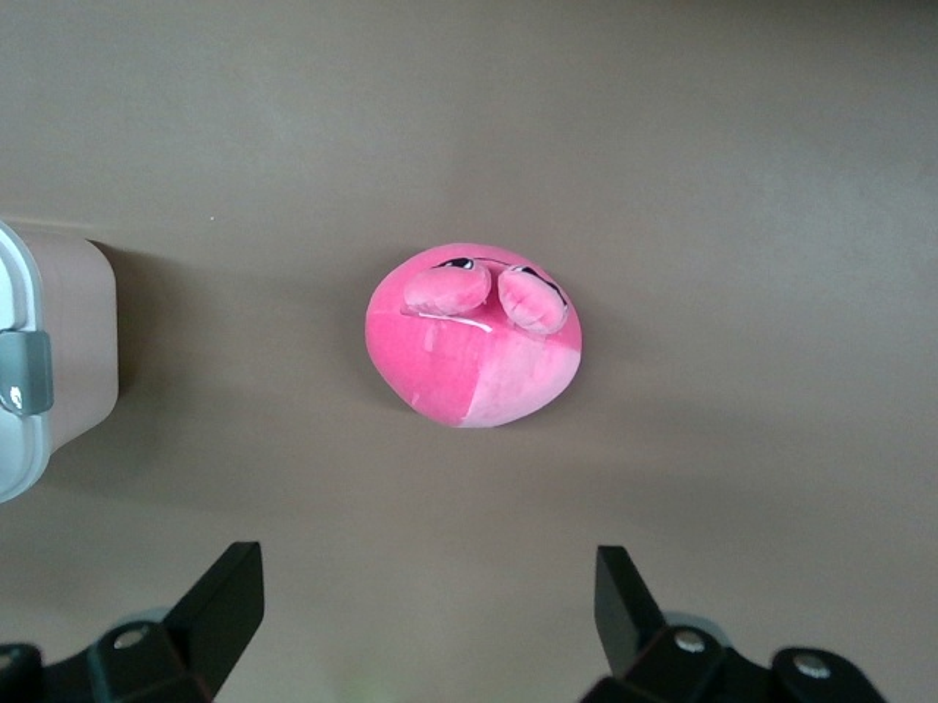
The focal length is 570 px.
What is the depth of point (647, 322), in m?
0.559
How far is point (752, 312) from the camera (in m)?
0.554
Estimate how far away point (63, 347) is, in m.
0.459
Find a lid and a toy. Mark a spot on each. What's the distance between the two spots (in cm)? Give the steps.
Lid: pixel (24, 343), depth: about 40.3 cm
Toy: pixel (474, 336), depth: about 42.9 cm
Gap in the image plane: about 32.3 cm
Depth gap = 42.9 - 40.3 = 2.6 cm
Distance = sqrt(gap in the image plane^2 + depth gap^2) = sqrt(32.3^2 + 2.6^2) = 32.4 cm
